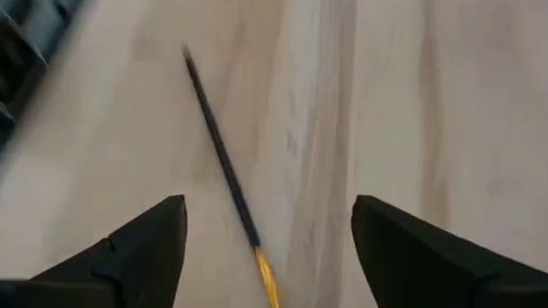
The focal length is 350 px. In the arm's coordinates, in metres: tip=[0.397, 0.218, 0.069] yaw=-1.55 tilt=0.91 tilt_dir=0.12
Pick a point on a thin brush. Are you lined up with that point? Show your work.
Thin brush: pixel (229, 174)
Spot straight below the gripper: (273, 253)
Error right in the picture: about -0.020 m
Error up in the picture: about 0.039 m
Picture right, in the arm's axes = (cos(yaw), sin(yaw)) = (cos(-1.55), sin(-1.55)) = (0.021, -1.000)
Picture up, in the arm's axes = (-sin(yaw), cos(yaw)) = (1.000, 0.021)
Move = error right * picture right + error up * picture up = -0.020 * (0.021, -1.000) + 0.039 * (1.000, 0.021) = (0.039, 0.021) m
Target = tip + move = (0.397, 0.218) + (0.039, 0.021) = (0.436, 0.239) m
Length of the move = sqrt(0.039^2 + 0.021^2) = 0.044 m
Lined up (within 0.02 m)? 0.044 >= 0.02, so no
